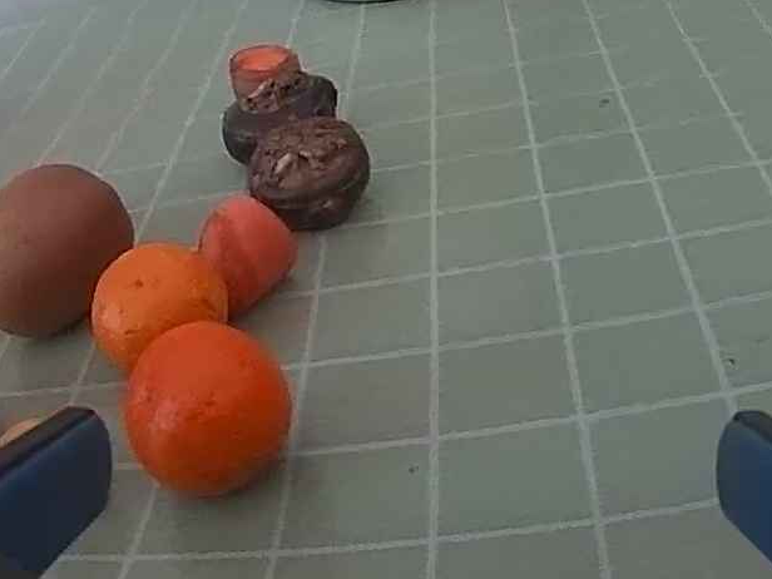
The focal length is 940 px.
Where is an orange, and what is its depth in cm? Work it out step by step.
Position in the image: (204, 396)
Opposite edges: (175, 489), (239, 330)
Apparent span = sqrt((239 - 175)^2 + (489 - 330)^2) = 171 px
True span ≈ 4.0 cm
Depth = focal length * true span / apparent span = 940 * 4.0 / 171 = 22.0 cm
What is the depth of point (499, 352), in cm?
24.6
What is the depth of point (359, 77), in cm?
40.4
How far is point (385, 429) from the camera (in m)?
0.230
